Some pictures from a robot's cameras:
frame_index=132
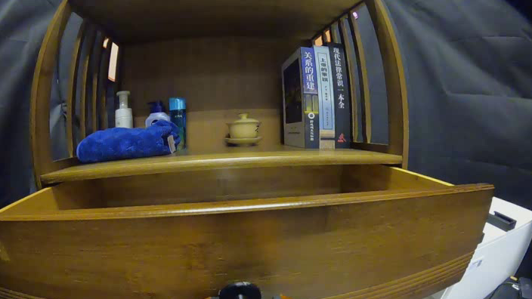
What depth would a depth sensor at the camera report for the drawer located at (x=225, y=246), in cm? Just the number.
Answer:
14.2
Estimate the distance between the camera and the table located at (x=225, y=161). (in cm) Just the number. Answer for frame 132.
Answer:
30.7
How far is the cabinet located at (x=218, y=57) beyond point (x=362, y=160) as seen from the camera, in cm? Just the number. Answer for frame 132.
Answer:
32.2
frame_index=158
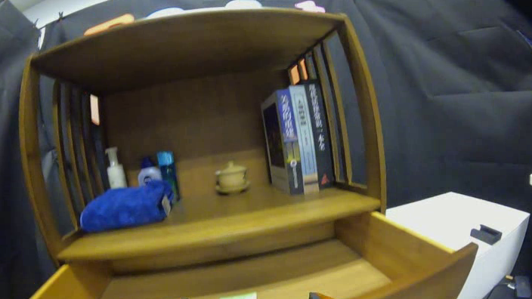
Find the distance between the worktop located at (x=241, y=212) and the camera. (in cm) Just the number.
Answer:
42.5
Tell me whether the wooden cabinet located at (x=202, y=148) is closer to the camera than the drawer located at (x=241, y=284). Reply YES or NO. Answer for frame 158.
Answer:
NO
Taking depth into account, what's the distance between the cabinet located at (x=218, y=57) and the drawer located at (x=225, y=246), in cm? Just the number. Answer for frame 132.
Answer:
65.9
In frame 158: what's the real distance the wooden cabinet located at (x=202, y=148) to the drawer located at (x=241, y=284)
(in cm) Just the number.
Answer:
44.8
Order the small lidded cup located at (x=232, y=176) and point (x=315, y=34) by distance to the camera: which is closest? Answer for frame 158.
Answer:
point (x=315, y=34)
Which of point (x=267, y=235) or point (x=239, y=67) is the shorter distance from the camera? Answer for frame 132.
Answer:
point (x=267, y=235)
